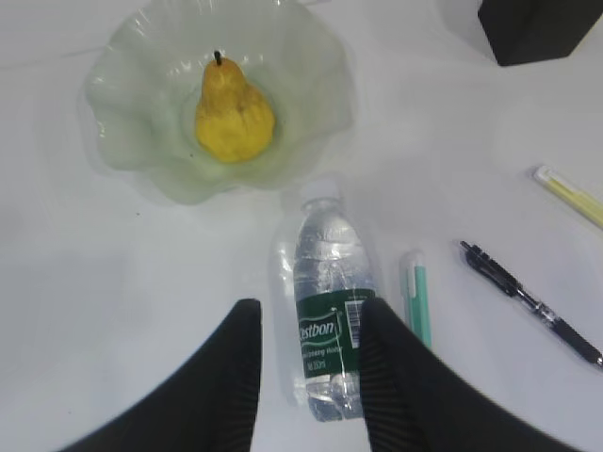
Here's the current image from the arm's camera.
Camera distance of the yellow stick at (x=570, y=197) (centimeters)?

around 40.6 centimeters

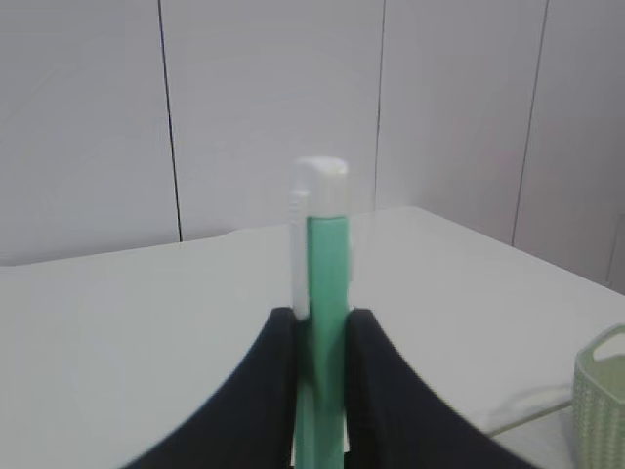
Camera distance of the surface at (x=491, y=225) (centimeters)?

around 115.2 centimeters

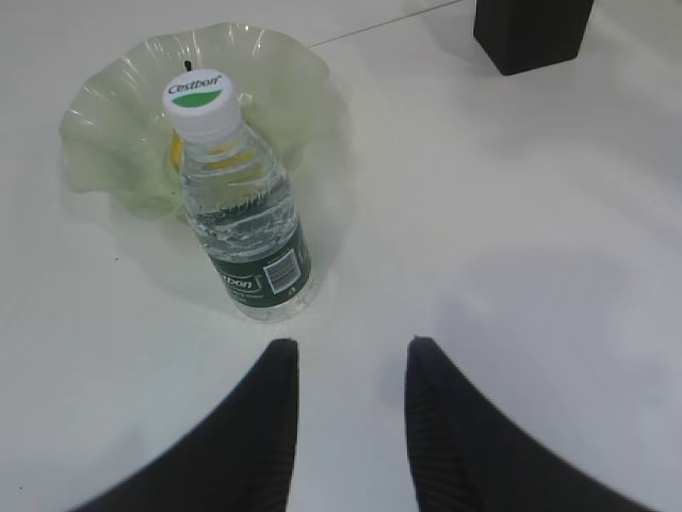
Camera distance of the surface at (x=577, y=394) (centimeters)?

around 30.8 centimeters

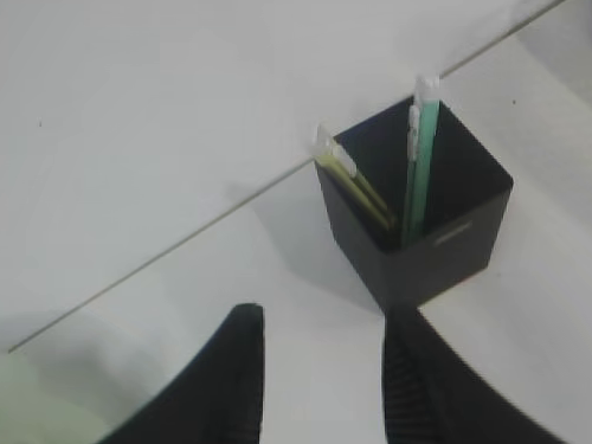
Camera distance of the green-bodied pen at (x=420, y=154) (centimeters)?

around 30.4 centimeters

